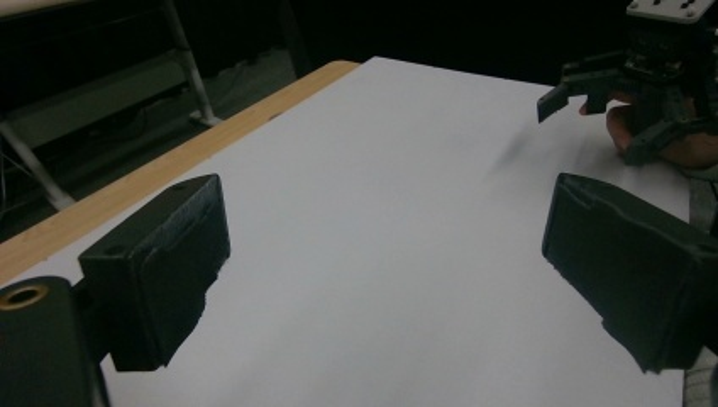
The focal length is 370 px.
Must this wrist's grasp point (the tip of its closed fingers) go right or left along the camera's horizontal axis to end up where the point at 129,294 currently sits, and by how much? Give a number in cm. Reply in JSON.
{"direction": "left", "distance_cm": 5.0}

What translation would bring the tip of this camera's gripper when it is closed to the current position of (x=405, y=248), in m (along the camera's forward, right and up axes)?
(0.231, 0.033, -0.039)

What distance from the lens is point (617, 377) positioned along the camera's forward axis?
0.244m

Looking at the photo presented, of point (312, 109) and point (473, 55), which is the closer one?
point (312, 109)

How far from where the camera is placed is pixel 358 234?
1.176 ft

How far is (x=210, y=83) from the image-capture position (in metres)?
2.338

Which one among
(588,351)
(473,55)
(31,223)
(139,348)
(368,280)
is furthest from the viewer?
(31,223)

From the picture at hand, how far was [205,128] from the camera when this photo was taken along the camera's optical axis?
1.902 m

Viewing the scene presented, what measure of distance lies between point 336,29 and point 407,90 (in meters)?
0.936

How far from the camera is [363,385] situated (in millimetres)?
250

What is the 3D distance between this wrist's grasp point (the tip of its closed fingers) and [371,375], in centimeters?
18.5

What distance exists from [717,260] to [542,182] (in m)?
0.374

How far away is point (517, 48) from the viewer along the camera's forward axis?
94.1cm

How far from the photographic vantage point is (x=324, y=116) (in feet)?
1.798

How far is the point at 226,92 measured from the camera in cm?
221.4

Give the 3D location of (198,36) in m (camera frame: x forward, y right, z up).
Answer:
(2.204, -0.966, 1.009)

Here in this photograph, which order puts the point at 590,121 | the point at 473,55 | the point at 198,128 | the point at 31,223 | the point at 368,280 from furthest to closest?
the point at 198,128 → the point at 31,223 → the point at 473,55 → the point at 590,121 → the point at 368,280

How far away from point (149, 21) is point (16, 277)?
186.2 centimetres

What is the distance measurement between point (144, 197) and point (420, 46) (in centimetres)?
97.3

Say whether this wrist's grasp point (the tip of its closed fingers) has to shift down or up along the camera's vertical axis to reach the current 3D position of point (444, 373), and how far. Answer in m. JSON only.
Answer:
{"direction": "down", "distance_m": 0.115}

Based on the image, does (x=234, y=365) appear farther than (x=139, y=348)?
Yes

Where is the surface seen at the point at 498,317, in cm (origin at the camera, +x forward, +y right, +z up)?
(28.3, 10.8, -8.8)

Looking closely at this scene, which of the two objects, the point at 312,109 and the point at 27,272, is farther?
the point at 312,109

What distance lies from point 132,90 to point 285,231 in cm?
161.6

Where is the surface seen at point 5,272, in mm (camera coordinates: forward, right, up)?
(371, -359, -69)

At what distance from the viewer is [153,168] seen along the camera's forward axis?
502mm

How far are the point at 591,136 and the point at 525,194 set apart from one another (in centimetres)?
15.9
